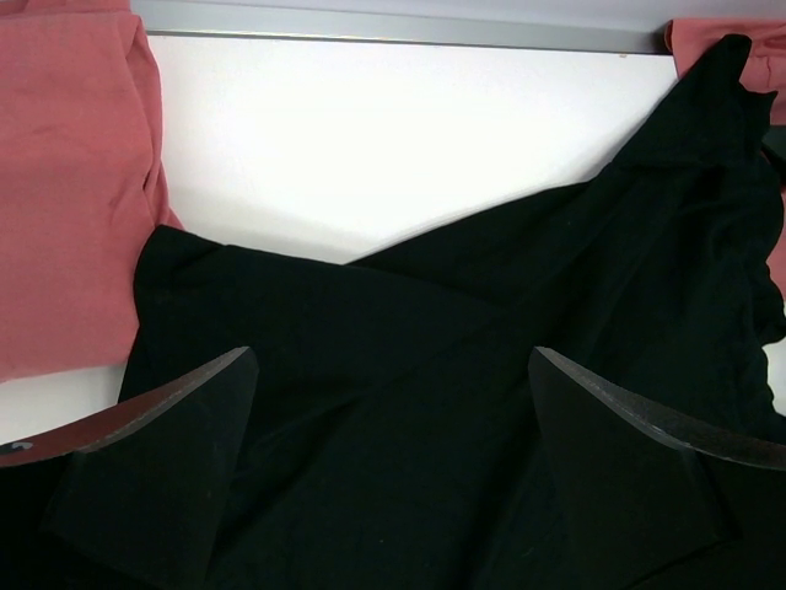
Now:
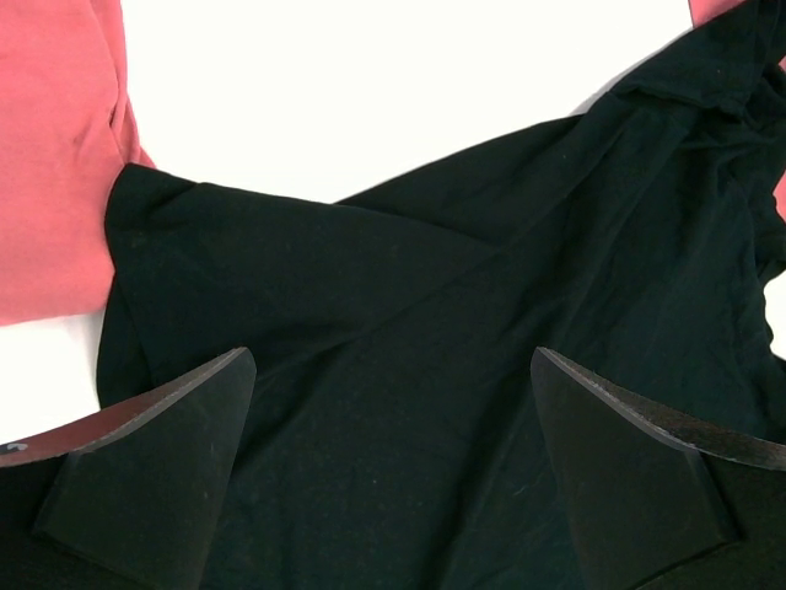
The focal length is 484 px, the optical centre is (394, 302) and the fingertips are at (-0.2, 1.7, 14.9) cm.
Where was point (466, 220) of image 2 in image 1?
[474, 282]
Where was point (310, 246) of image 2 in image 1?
[325, 306]
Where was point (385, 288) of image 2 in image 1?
[395, 346]
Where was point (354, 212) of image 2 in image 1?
[367, 273]
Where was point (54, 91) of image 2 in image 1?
[95, 158]
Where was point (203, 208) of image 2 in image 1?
[226, 268]
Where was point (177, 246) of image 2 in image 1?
[200, 304]
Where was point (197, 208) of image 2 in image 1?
[220, 268]
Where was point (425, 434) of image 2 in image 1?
[433, 493]
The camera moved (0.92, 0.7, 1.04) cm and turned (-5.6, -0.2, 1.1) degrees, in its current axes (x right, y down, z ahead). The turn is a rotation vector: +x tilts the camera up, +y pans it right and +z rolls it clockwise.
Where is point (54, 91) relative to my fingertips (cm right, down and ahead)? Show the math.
Match in image 1: (95, 158)
Lens distortion: small
Corrected for the turn = (95, 158) rotated by (5.6, 0.2, -1.1) degrees = (84, 111)
Shift in x = 84 - 54 = 30 px
Pixels from centre = 84 - 394 = -310 px
Depth = (focal length * move right - pixels from centre * move ahead) / shift = (484 * 0.92 - (-310) * 1.04) / 30 = (445.28 - (-322.4)) / 30 = 767.68 / 30 = 25.6 cm
Right of the camera: about -18.3 cm
Down from the camera: about -11.3 cm
From the fingertips = (right, down, depth) - fingertips = (-18.3, -11.3, 25.6) - (-0.2, 1.7, 14.9) = (-18.1, -13.0, 10.7) cm
Between the fingers? no
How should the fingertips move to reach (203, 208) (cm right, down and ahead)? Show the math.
Match in image 1: (226, 268)
Lens distortion: small
Corrected for the turn = (226, 268) rotated by (5.6, 0.2, -1.1) degrees = (225, 223)
Shift in x = 225 - 203 = 22 px
Pixels from centre = 225 - 394 = -169 px
Depth = (focal length * move right - pixels from centre * move ahead) / shift = (484 * 0.92 - (-169) * 1.04) / 22 = (445.28 - (-175.76)) / 22 = 621.04 / 22 = 28.2 cm
Right of the camera: about -11.3 cm
Down from the camera: about -5.5 cm
From the fingertips = (right, down, depth) - fingertips = (-11.3, -5.5, 28.2) - (-0.2, 1.7, 14.9) = (-11.1, -7.2, 13.3) cm
Between the fingers? no
